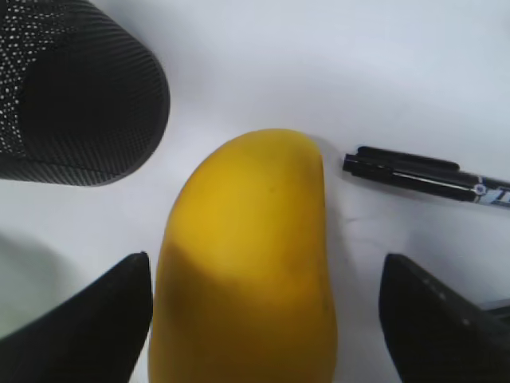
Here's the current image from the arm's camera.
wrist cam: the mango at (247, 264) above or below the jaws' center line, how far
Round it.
up by 2 centimetres

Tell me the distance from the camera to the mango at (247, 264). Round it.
10 centimetres

